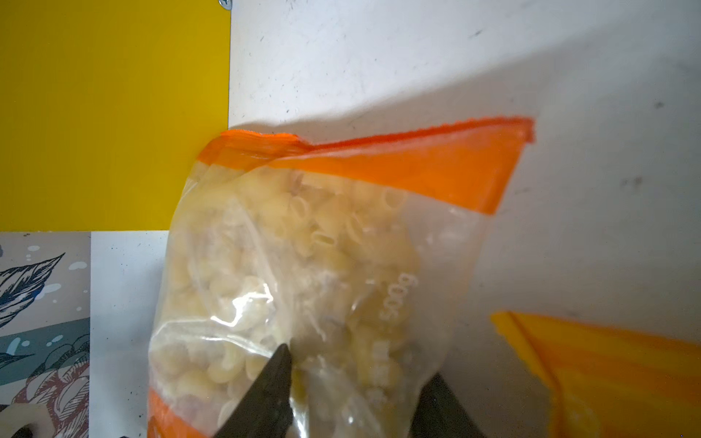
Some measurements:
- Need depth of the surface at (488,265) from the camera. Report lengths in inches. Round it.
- about 3 inches
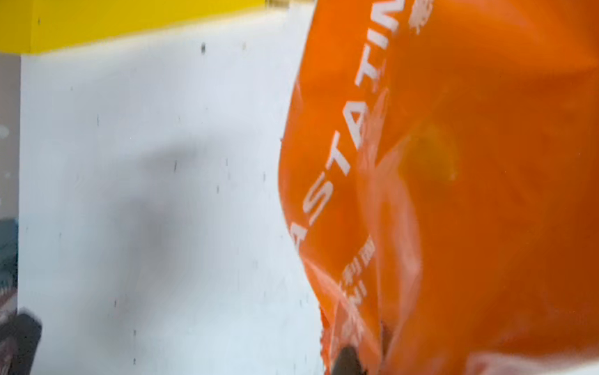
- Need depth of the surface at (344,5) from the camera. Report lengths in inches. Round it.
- about 6 inches
